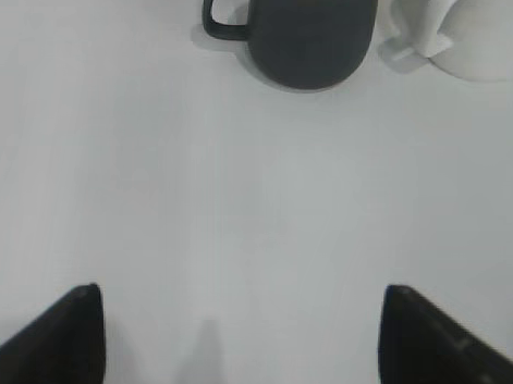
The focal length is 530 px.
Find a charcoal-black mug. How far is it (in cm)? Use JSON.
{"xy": [306, 32], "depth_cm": 33.5}
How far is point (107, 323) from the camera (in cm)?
28.6
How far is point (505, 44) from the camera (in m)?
0.365
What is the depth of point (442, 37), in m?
0.379
